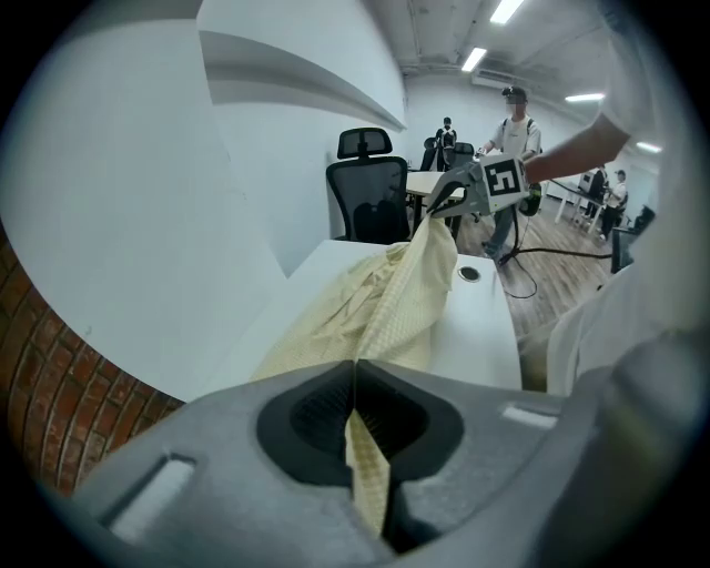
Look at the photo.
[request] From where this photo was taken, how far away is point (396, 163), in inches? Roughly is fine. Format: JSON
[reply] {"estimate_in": 37}
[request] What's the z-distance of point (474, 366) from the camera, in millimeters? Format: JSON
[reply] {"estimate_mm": 246}
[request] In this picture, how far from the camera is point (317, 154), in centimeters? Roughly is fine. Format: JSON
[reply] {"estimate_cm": 81}
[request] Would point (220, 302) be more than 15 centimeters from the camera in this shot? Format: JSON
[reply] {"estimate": true}
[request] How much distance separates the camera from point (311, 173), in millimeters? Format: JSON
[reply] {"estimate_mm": 799}
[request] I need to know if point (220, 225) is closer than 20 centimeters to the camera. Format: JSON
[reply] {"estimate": false}
